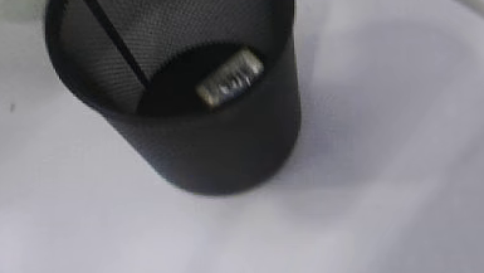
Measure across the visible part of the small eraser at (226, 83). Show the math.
Physical span ≈ 3.4 cm
Edge pixels: (203, 103), (257, 57)
Span in pixels = sqrt((257 - 203)^2 + (103 - 57)^2) = 71 px
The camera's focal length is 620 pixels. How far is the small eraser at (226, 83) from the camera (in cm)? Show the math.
Depth = focal length * physical span / span in pixels = 620 * 3.4 / 71 = 29.7 cm
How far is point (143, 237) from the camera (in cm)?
29.1
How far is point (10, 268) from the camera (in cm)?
29.4
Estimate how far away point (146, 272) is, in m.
0.287
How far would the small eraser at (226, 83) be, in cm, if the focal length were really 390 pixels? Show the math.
Depth = focal length * physical span / span in pixels = 390 * 3.4 / 71 = 18.7 cm
